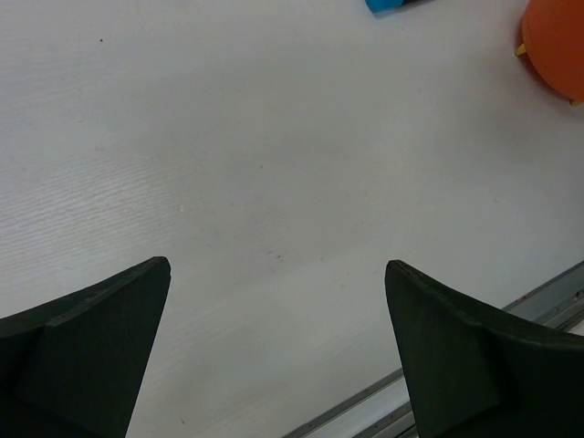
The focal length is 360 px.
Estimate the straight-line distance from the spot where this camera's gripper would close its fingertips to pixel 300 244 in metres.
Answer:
0.13

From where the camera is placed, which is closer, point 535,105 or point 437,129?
point 437,129

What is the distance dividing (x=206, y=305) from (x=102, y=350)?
159mm

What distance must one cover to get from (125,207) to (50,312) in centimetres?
17.9

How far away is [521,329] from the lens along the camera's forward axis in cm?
7.6

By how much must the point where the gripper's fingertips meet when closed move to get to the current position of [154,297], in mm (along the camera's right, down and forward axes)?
(-45, 10, -15)

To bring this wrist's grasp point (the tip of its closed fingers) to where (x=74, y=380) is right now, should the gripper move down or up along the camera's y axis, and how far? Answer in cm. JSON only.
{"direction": "down", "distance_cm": 2.1}

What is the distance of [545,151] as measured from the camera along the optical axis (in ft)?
1.23

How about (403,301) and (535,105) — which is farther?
(535,105)

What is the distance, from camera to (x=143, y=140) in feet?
0.87

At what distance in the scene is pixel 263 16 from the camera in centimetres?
31.3

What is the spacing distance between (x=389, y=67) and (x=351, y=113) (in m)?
0.07

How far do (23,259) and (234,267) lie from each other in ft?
0.45

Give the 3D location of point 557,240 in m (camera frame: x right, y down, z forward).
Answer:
(0.272, 0.016, 0.355)

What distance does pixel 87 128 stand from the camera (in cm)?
25.6

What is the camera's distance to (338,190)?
30.0cm

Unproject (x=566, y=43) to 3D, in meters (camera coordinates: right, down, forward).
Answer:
(0.264, -0.172, 0.335)

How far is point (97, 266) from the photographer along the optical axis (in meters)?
0.24

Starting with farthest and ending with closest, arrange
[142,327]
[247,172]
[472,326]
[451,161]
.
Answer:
[451,161]
[247,172]
[142,327]
[472,326]

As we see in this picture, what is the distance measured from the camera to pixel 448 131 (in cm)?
34.4

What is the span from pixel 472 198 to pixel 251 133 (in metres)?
0.21

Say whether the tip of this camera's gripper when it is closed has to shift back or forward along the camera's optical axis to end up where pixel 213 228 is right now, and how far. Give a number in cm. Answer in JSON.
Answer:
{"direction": "forward", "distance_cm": 11.7}

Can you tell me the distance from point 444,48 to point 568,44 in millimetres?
109

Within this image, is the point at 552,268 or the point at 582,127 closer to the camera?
the point at 552,268

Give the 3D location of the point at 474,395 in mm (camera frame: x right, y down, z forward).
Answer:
(41, 38, 78)

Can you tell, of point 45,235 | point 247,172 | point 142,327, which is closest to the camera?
point 142,327

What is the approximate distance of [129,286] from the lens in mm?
113
